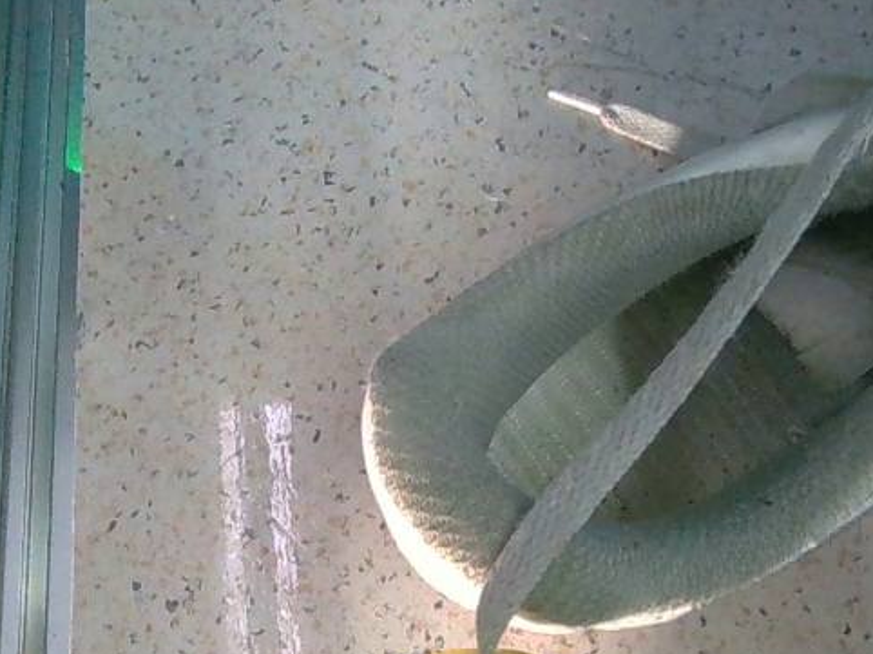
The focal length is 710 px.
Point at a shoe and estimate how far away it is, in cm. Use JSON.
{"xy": [537, 435], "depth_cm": 18.3}
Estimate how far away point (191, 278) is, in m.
0.228
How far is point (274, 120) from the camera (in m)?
0.238
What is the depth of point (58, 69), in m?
0.254
